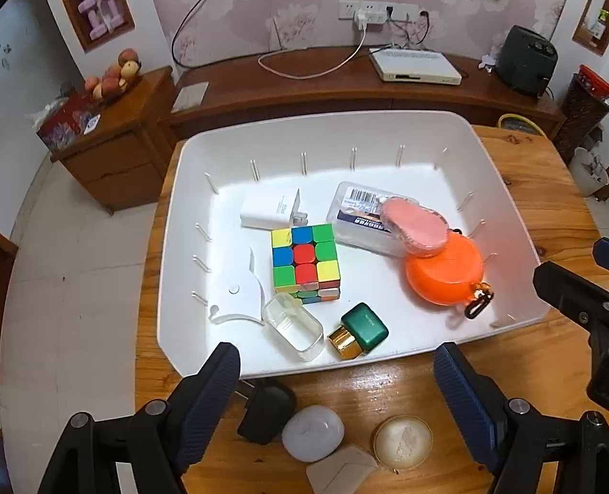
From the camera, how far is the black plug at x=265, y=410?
Roughly 21.3 cm
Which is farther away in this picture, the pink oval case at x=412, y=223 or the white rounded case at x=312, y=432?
The pink oval case
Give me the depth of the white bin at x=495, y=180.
Roughly 23.6 cm
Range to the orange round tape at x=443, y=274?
Roughly 23.1 cm
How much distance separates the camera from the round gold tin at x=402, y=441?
Roughly 19.4 cm
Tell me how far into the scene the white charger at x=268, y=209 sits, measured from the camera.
Roughly 29.7 cm
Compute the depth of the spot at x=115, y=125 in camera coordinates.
Roughly 78.3 cm
